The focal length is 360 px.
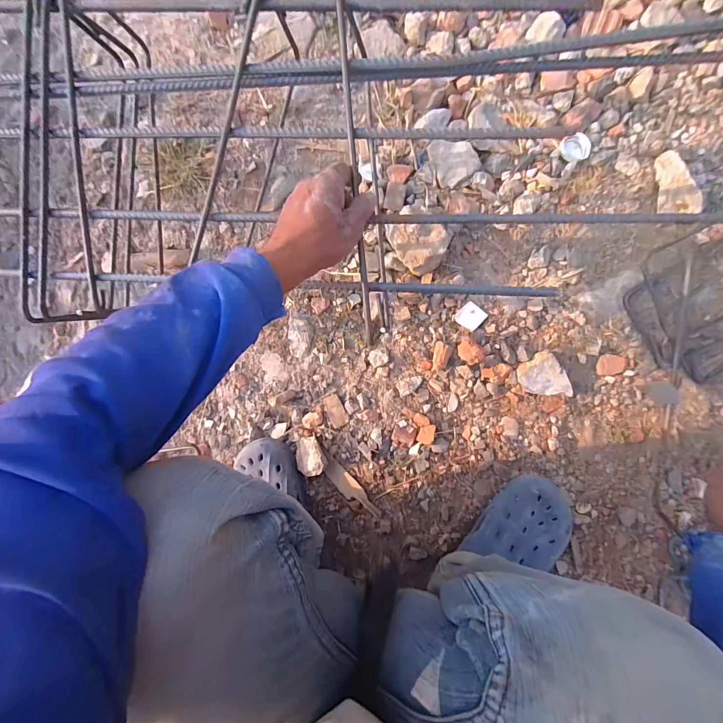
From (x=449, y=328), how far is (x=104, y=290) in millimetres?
525

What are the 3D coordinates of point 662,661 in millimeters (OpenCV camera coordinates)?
(138, 137, 164)

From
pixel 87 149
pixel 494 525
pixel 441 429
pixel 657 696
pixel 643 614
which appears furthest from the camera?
pixel 87 149

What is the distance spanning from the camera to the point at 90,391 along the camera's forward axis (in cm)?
18.8

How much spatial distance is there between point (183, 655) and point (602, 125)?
0.714 metres

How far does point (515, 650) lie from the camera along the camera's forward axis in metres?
0.189

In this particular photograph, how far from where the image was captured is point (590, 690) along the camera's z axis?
158mm

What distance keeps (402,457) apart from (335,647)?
11.81 inches

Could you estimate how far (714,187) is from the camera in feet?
1.629

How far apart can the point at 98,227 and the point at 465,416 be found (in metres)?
0.696

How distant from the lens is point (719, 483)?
33.4cm

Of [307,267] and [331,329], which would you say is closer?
[307,267]

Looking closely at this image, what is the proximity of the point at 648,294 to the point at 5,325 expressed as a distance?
1.049 m

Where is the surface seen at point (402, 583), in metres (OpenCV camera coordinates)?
(0.063, 0.338, 0.546)

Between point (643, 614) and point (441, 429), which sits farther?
point (441, 429)

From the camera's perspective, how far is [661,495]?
0.514m

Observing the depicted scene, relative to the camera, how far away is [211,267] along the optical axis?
263 millimetres

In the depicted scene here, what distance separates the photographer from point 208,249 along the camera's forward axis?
1.927 feet

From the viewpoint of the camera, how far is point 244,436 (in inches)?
23.31

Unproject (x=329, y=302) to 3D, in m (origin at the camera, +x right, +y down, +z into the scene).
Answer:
(-0.050, -0.093, 0.563)

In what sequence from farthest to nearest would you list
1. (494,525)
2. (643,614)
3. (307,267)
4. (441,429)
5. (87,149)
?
(87,149), (441,429), (494,525), (307,267), (643,614)

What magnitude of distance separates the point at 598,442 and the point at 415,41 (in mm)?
650

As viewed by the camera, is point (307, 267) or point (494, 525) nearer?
point (307, 267)
